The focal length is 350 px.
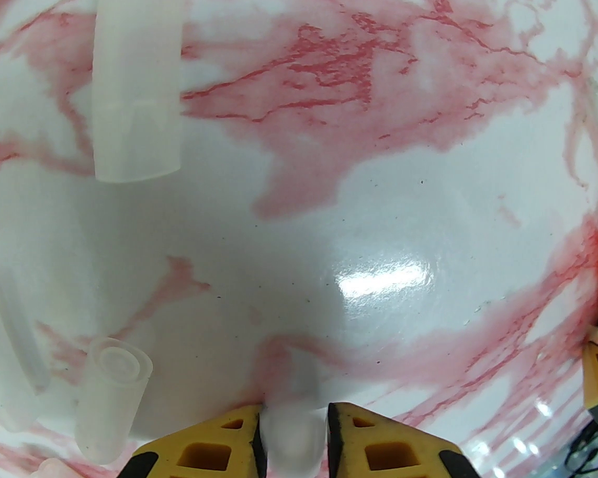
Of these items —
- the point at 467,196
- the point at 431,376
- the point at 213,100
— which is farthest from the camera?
the point at 431,376

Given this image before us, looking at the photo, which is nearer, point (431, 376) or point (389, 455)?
point (389, 455)

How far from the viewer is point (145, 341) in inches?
2.88

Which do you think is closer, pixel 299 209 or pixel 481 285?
pixel 299 209

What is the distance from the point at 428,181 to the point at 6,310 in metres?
0.106

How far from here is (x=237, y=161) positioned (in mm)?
65

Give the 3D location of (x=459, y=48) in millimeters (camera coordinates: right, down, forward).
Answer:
(37, -44, 66)

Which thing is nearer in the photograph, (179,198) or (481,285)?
(179,198)

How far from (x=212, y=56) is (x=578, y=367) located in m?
0.247

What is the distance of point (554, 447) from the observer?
23.8 centimetres

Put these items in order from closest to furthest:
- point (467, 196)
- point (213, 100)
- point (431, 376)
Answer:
point (213, 100), point (467, 196), point (431, 376)

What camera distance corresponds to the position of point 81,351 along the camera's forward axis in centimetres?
7.0

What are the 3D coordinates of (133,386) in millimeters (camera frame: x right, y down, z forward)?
(-42, 37, 77)

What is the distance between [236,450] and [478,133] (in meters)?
0.092

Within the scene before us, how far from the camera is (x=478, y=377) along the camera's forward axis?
11.4 centimetres

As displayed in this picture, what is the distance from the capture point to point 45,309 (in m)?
0.064

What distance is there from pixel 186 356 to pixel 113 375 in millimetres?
21

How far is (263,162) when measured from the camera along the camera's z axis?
0.216 feet

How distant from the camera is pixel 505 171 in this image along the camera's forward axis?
8.2 centimetres

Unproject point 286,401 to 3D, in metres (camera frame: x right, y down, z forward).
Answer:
(-0.003, 0.045, 0.091)

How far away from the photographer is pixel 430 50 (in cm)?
6.5

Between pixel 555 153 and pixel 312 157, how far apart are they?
0.263 ft

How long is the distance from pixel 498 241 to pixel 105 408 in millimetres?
120
